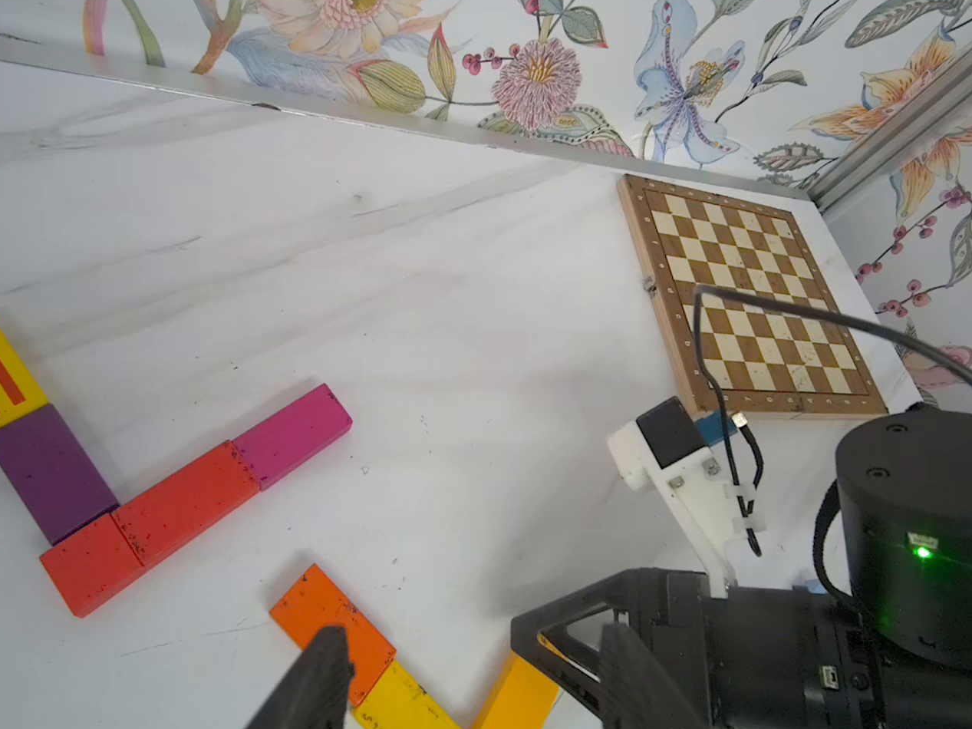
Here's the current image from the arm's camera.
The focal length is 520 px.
### After a 30 centimetres push forward along its pointing axis, is the end effector still shy of the purple block @ x=34, y=447?
No.

### Is the tool tip left of the red block @ x=203, y=493?
No.

### Which side of the fingers is the magenta block @ x=275, y=447 on, and how far over? I need it in cm. A rough figure will do. Digits only. Use signs: + is left.
11

### what's the forward distance to the red block @ x=203, y=493 from the fingertips along the approach axis
I need it in cm. A rough figure will do. Digits only.
14

